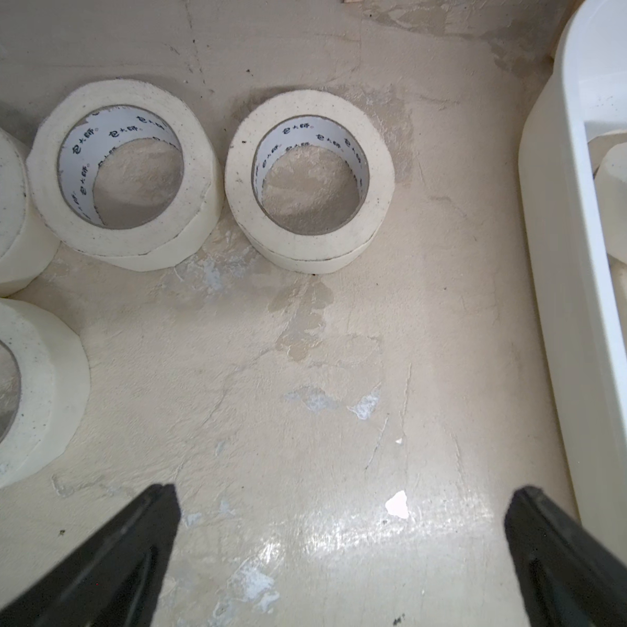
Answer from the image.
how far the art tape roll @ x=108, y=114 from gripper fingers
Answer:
27.0 cm.
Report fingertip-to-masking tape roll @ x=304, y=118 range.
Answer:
22.7 cm.
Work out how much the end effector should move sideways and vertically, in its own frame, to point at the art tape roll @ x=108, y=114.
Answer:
15.8 cm left, 8.8 cm up.
